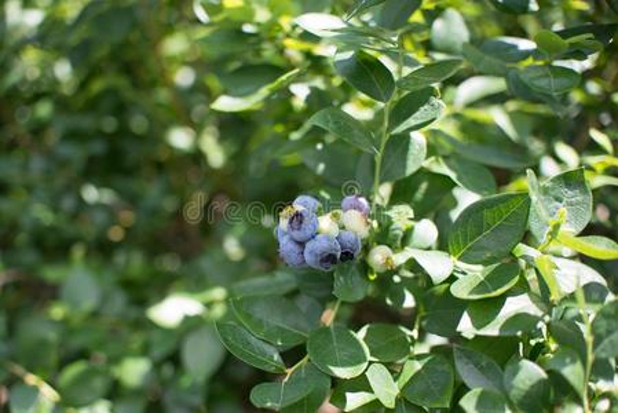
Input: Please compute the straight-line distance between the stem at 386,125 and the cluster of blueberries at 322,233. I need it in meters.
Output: 0.056 m
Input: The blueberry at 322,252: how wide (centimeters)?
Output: 1.4 cm
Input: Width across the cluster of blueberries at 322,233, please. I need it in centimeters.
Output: 3.6 cm
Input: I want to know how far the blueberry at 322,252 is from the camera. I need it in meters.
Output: 0.416 m
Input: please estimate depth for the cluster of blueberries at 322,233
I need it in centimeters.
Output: 42.0 cm
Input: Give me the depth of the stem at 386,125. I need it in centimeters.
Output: 44.4 cm
